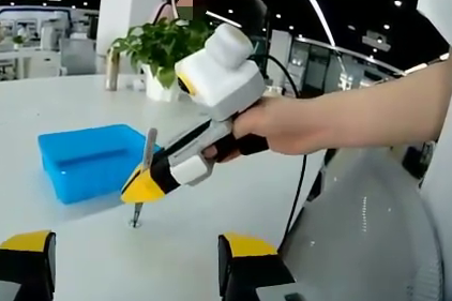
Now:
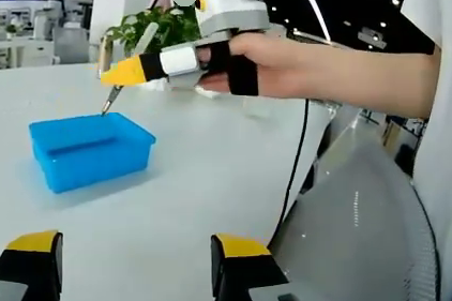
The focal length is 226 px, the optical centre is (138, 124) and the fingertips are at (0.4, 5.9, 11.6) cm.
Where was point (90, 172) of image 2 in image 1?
[99, 184]
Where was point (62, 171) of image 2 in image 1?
[71, 183]
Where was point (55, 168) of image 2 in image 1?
[64, 180]
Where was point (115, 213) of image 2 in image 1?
[124, 223]
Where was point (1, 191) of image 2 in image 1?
[10, 201]
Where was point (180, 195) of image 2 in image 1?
[189, 205]
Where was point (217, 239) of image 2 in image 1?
[224, 239]
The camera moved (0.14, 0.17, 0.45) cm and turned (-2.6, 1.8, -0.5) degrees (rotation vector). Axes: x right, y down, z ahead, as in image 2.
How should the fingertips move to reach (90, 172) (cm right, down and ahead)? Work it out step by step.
Same point in image 1: (99, 184)
Lens distortion: small
Corrected for the turn = (99, 184) rotated by (2.6, -1.8, 0.5) degrees = (92, 173)
Shift in x = 92 - 90 = 2 px, too small to triangulate
Estimated depth ~ 29.1 cm
Right of the camera ~ -6.4 cm
Down from the camera ~ 6.4 cm
Offset = (right, down, depth) - fingertips = (-6.4, 6.4, 29.1) - (0.4, 5.9, 11.6) = (-6.8, 0.5, 17.5) cm
Is that point where the fingertips would close? no
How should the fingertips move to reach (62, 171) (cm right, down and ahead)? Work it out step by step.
Same point in image 1: (71, 183)
Lens distortion: small
Corrected for the turn = (71, 183) rotated by (2.6, -1.8, 0.5) degrees = (63, 172)
Shift in x = 63 - 62 = 1 px, too small to triangulate
Estimated depth ~ 26.2 cm
Right of the camera ~ -9.3 cm
Down from the camera ~ 5.8 cm
Offset = (right, down, depth) - fingertips = (-9.3, 5.8, 26.2) - (0.4, 5.9, 11.6) = (-9.7, -0.1, 14.6) cm
Is that point where the fingertips would close? no
